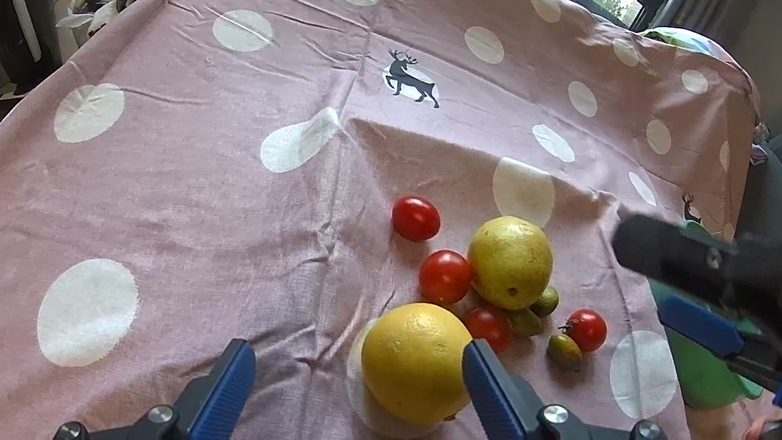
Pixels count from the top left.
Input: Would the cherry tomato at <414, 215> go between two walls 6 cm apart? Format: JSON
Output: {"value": true}
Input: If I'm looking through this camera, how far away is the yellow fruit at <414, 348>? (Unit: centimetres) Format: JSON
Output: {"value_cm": 13.4}
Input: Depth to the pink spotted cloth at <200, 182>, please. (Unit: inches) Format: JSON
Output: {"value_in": 8.4}
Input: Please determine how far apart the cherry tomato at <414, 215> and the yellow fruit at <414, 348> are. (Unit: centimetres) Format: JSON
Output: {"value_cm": 10.5}
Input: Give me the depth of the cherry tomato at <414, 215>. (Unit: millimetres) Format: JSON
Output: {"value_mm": 218}
